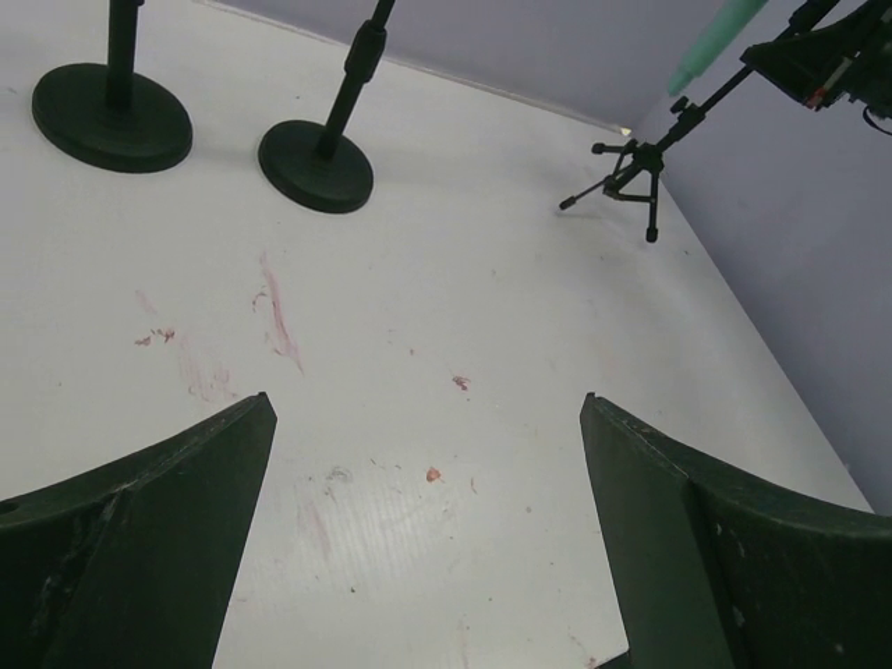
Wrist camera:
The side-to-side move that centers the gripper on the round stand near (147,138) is 23.4 cm left.
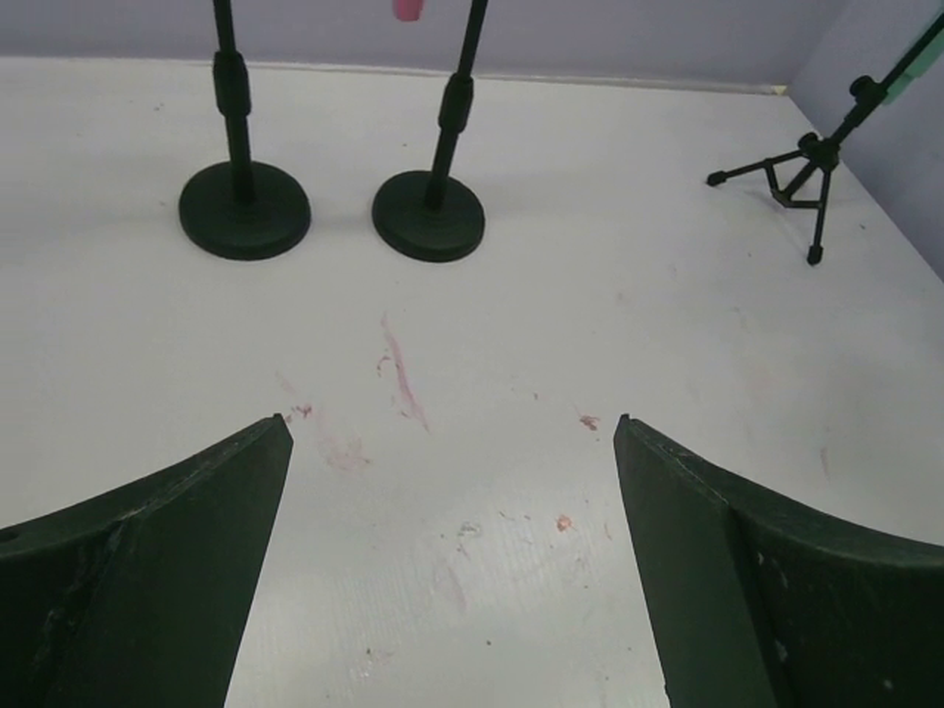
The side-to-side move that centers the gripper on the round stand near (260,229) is 17.8 cm left.
